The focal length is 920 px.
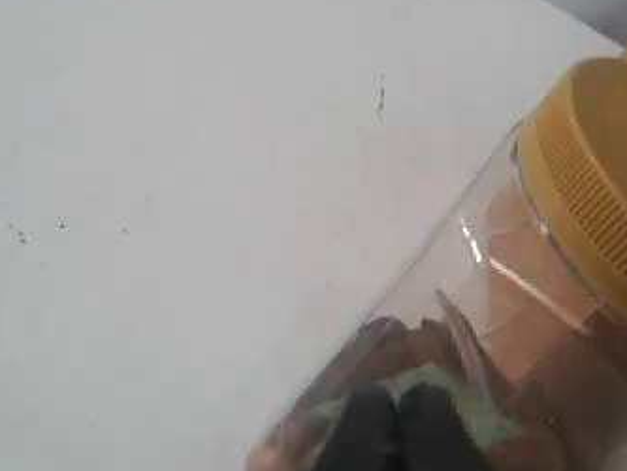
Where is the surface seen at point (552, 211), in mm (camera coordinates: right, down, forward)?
(54, -5, 205)

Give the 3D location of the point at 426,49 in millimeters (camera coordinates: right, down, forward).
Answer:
(70, -116, 571)

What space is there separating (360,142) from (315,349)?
0.147m

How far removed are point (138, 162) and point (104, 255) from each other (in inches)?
2.16

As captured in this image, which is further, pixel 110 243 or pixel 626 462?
pixel 110 243

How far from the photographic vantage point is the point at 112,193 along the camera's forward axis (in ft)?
1.154

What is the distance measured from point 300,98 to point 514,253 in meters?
0.264

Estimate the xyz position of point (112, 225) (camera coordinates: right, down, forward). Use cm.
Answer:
(-7.2, -0.4, 34.0)

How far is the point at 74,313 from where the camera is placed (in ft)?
1.004

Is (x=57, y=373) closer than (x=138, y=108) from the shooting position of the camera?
Yes

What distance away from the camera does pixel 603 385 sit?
0.211 meters

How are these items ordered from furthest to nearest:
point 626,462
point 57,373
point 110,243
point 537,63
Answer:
point 537,63
point 110,243
point 57,373
point 626,462

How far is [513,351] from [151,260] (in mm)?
160

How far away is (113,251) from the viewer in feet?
1.090

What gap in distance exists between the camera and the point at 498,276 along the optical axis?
0.213 metres

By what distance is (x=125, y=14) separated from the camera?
43.8 cm

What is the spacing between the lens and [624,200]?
0.632ft

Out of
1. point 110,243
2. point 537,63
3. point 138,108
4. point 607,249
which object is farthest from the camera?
point 537,63

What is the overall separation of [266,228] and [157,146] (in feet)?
0.183

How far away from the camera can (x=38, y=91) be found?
0.372 m

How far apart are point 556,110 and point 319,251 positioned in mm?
183

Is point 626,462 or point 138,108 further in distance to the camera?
point 138,108

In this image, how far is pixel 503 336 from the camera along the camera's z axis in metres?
0.217
